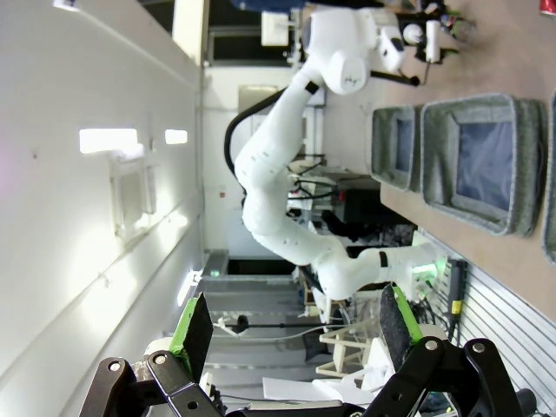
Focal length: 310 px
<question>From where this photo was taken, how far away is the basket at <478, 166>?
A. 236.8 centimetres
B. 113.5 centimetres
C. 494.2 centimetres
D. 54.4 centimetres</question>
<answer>D. 54.4 centimetres</answer>
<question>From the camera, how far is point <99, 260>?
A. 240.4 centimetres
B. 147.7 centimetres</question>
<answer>A. 240.4 centimetres</answer>
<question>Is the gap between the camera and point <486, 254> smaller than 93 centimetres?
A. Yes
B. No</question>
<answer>A. Yes</answer>
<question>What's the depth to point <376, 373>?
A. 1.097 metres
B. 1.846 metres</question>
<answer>A. 1.097 metres</answer>
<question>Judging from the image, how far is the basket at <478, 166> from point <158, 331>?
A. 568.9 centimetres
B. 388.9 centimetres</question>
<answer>B. 388.9 centimetres</answer>
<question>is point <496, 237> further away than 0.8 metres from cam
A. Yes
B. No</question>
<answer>B. No</answer>
